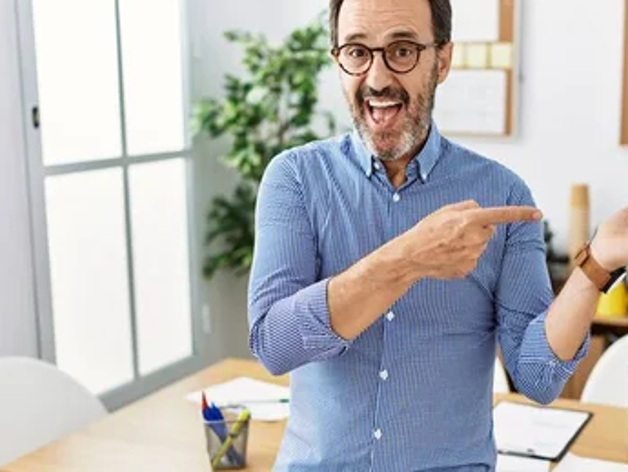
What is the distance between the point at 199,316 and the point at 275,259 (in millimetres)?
2452

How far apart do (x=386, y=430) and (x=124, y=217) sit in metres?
2.13

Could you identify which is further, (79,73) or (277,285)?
(79,73)

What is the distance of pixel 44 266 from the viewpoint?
3.11 metres

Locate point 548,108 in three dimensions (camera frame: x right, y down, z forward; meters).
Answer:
(0.89, -0.48, 3.89)

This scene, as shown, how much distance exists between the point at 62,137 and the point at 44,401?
86cm

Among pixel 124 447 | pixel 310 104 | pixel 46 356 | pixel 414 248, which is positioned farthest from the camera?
pixel 310 104

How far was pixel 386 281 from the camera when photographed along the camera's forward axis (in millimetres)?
1420

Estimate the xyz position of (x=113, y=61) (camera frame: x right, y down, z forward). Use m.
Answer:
(-0.65, -0.57, 3.45)

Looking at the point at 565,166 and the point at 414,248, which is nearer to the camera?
the point at 414,248

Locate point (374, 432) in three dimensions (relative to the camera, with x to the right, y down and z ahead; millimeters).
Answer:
(93, 304, 1583)

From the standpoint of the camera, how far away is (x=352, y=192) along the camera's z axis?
1.67 meters

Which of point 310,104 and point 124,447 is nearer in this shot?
point 124,447

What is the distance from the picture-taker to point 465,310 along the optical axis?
1625 mm

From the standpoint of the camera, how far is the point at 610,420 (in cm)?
228

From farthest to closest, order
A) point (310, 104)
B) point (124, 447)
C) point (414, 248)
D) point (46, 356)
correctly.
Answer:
point (310, 104), point (46, 356), point (124, 447), point (414, 248)

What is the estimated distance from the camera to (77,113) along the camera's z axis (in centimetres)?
327

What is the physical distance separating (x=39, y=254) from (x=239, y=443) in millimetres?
1269

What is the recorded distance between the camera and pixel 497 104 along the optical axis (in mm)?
3943

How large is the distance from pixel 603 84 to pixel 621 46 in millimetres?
153

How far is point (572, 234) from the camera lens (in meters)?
3.67

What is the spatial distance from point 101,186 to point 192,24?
2.69 feet

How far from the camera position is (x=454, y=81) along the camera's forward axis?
4003 mm
